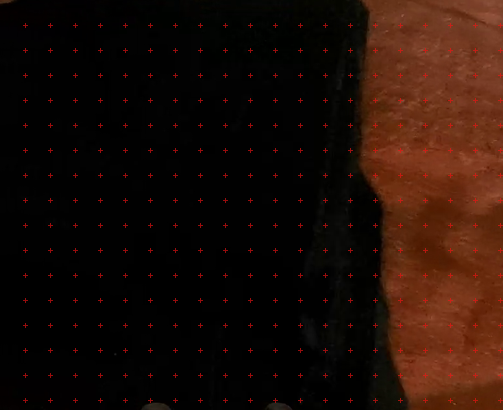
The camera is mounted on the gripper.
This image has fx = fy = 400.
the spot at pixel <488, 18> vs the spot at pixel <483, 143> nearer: spot at pixel <483, 143>
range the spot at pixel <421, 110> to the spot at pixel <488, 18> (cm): 10.0
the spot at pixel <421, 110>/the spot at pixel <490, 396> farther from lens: spot at pixel <421, 110>
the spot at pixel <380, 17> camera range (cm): 19.4
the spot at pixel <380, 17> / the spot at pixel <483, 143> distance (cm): 9.6
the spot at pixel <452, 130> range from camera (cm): 14.7
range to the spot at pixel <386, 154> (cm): 14.7
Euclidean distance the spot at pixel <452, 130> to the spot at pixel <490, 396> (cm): 10.1
